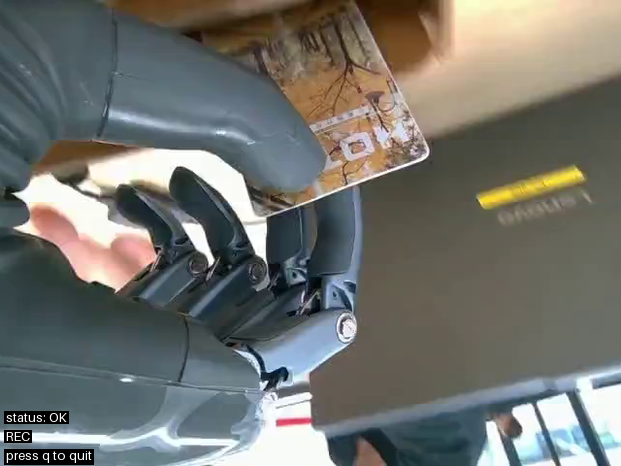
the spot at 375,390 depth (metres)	0.241
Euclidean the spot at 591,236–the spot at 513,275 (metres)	0.056
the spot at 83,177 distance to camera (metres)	0.371
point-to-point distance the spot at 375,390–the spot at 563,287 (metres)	0.127
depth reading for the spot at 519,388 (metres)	0.217
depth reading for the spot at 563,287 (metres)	0.245
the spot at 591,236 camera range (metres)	0.263
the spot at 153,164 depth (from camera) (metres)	0.372
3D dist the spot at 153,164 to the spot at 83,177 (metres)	0.062
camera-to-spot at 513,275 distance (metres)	0.263
